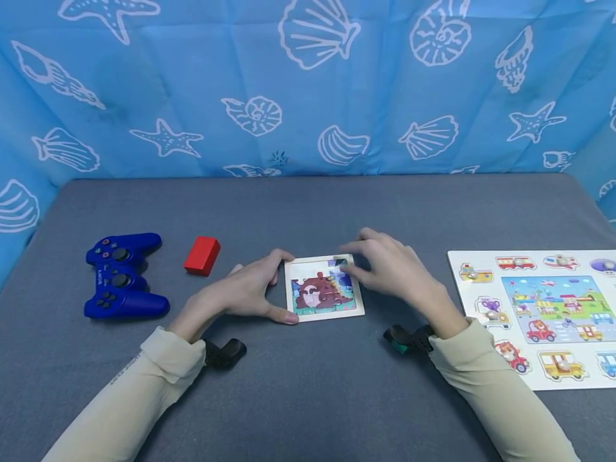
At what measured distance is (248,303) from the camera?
0.386 metres

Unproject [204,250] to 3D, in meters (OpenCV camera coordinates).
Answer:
(-0.157, 0.033, 0.478)

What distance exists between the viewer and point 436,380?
0.380 meters

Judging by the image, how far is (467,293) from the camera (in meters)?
0.444

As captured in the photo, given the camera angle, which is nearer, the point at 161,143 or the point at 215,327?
the point at 215,327

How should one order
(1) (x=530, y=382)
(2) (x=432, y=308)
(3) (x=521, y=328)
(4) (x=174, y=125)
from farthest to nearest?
1. (4) (x=174, y=125)
2. (3) (x=521, y=328)
3. (1) (x=530, y=382)
4. (2) (x=432, y=308)

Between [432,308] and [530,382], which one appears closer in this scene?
[432,308]

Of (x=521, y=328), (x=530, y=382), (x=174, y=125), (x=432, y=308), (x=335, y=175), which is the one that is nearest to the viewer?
(x=432, y=308)

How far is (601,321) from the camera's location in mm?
408

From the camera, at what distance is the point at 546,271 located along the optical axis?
456 mm

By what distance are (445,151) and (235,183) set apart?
40.1 centimetres

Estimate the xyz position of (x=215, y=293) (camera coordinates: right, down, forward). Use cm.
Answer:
(-11.0, 8.2, 37.3)

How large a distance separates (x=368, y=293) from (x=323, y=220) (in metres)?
0.162

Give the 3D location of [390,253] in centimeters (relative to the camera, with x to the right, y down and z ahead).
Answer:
(10.2, 3.1, 37.0)

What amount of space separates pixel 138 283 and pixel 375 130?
443mm

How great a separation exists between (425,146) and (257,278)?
0.381 metres

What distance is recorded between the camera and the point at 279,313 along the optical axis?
1.381 ft

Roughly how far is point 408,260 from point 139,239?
15.40 inches

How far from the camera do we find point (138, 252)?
470 mm

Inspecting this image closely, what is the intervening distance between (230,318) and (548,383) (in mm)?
429

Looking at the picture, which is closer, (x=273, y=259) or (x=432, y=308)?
(x=432, y=308)

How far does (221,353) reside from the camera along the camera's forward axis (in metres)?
0.378

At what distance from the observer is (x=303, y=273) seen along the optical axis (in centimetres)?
47.7
